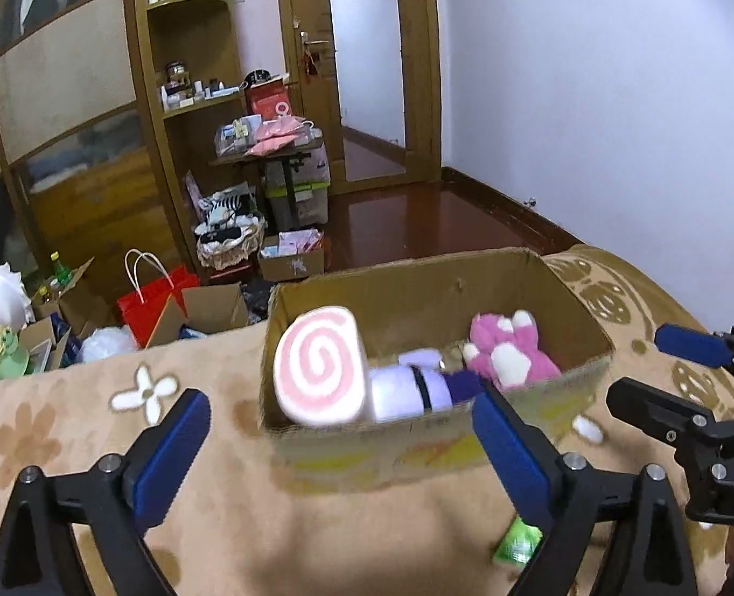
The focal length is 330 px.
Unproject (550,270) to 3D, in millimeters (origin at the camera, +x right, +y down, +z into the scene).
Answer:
(163, -24, 262)

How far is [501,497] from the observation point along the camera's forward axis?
0.214 metres

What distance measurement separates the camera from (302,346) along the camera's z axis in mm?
190

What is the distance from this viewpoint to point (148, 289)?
73.0 cm

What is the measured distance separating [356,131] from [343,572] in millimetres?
1992

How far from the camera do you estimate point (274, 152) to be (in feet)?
3.148

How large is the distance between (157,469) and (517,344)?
283 mm

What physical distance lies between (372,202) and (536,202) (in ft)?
2.983

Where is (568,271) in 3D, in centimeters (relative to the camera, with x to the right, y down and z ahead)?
(30.7, -4.0, 43.7)

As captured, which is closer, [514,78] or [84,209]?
[84,209]

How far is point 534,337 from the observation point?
27.2 cm

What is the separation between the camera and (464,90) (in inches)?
63.09

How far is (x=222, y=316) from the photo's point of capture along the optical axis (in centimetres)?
76.7

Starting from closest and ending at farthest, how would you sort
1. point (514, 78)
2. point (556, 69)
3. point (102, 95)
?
point (102, 95), point (556, 69), point (514, 78)

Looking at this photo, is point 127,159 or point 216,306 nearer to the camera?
point 216,306

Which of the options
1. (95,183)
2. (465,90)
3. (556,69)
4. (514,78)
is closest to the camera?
(95,183)

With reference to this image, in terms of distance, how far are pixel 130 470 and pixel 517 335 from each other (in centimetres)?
29.4

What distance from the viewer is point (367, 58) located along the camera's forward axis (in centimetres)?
152.2

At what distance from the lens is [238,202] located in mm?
1173

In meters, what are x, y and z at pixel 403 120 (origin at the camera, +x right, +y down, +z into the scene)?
(0.235, -1.074, 1.807)

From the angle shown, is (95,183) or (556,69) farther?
(556,69)

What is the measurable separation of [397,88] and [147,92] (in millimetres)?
1395

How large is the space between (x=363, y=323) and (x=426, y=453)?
13.8 cm
